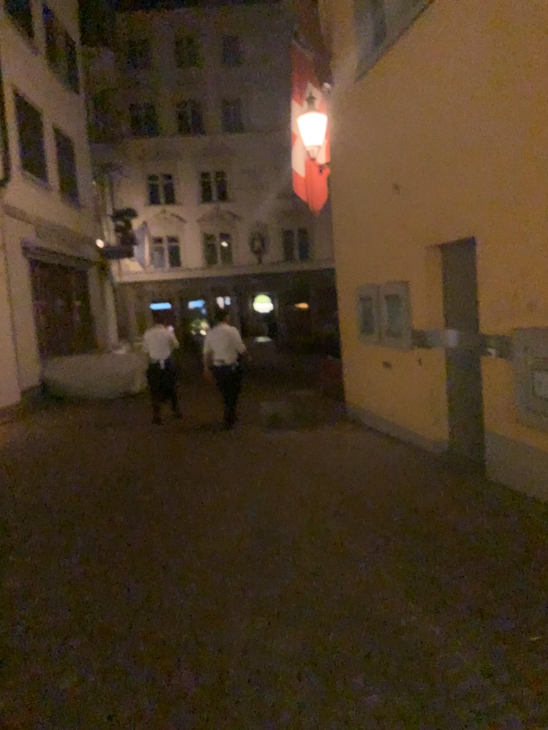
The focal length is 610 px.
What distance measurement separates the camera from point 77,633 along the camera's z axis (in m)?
2.92

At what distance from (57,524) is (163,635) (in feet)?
5.76

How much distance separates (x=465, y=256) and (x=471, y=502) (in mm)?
1866

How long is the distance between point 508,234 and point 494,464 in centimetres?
177

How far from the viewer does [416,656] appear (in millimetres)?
2613

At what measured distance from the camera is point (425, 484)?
16.3 feet

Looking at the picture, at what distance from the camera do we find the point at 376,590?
323 centimetres

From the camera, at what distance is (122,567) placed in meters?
3.63

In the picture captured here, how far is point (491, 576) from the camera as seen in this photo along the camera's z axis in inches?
129

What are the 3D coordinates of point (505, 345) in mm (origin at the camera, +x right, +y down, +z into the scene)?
(1710, -88, 4520)

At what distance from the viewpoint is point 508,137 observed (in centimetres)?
436

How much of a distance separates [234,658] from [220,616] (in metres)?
0.42

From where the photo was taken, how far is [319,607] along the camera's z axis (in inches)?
122

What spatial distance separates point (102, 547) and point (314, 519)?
4.79 ft

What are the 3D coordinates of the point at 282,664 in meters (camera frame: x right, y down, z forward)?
(0.04, 1.30, 2.60)

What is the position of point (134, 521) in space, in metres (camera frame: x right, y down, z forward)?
(-0.98, 1.17, 4.34)

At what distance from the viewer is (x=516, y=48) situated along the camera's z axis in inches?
166
